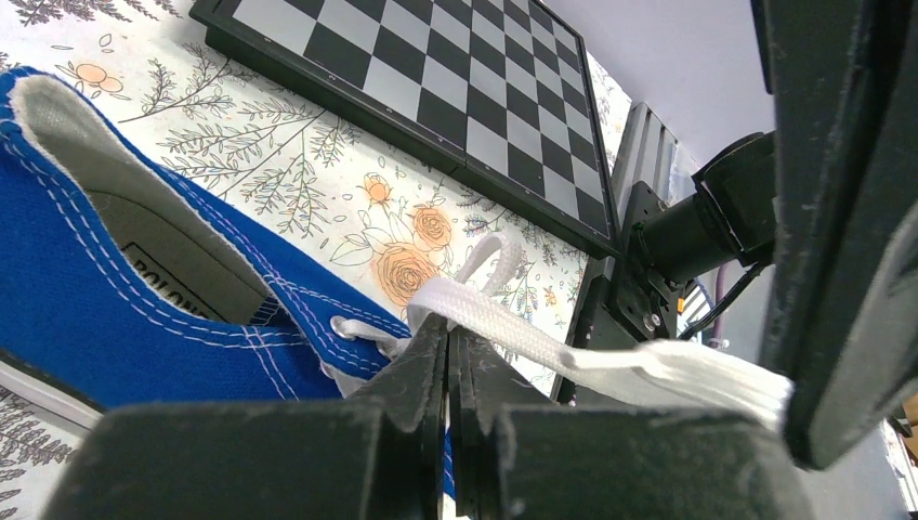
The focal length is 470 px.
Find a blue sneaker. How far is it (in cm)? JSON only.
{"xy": [167, 306], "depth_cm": 11.6}
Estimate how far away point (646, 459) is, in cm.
3.1
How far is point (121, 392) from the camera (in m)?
0.119
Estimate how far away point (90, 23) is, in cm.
20.4
